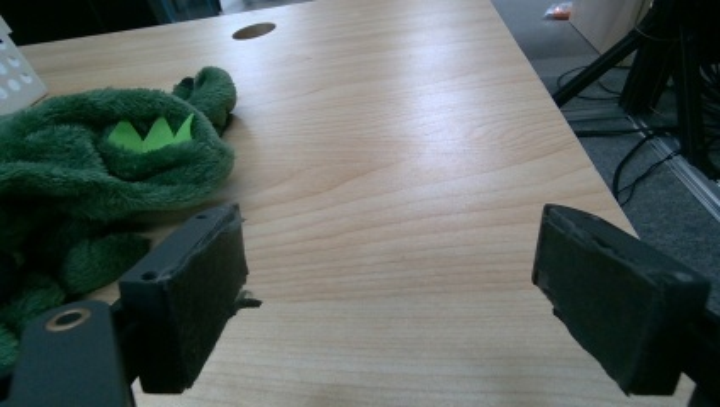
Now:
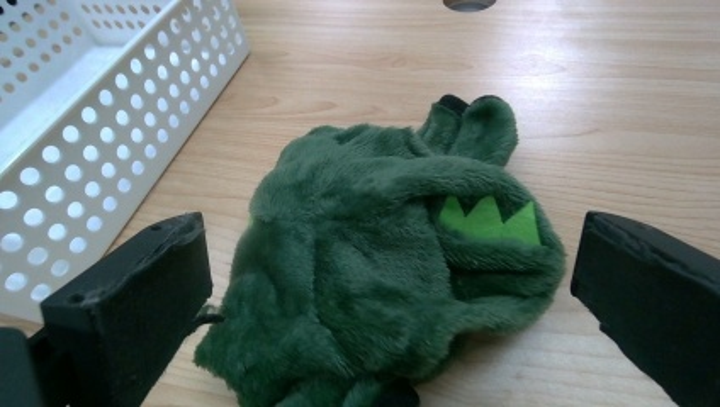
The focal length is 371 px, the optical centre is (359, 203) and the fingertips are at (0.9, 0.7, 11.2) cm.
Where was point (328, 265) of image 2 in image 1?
out of view
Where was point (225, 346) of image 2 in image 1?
out of view
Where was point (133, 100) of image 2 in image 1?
out of view
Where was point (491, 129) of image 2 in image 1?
[202, 87]
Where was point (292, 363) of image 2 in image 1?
out of view
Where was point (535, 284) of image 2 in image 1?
[186, 172]
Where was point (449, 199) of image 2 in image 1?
[120, 123]
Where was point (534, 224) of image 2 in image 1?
[188, 127]
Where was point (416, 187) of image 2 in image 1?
[66, 106]
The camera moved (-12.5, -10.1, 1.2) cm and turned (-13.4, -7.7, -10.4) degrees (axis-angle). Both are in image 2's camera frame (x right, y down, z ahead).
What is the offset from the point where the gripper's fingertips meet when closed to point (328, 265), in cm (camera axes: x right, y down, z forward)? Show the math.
Match in image 1: out of view, so can't triangulate
Estimated depth ≈ 15.5 cm
Right of the camera = (x − centre x) × depth / focal length = (328 − 359) × 15.5 / 371 = -1.3 cm
Down from the camera = (y − centre y) × depth / focal length = (265 − 203) × 15.5 / 371 = 2.6 cm
Offset = (right, down, depth) − fingertips = (-1.3, 2.6, 15.5) − (0.9, 0.7, 11.2) = (-2.2, 1.9, 4.3) cm
Between the fingers? no
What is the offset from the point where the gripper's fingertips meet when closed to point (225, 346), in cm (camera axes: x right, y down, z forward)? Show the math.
Match in image 1: out of view, so can't triangulate
Estimated depth ≈ 14.8 cm
Right of the camera = (x − centre x) × depth / focal length = (225 − 359) × 14.8 / 371 = -5.3 cm
Down from the camera = (y − centre y) × depth / focal length = (346 − 203) × 14.8 / 371 = 5.7 cm
Offset = (right, down, depth) − fingertips = (-5.3, 5.7, 14.8) − (0.9, 0.7, 11.2) = (-6.2, 5.0, 3.6) cm
Between the fingers? no
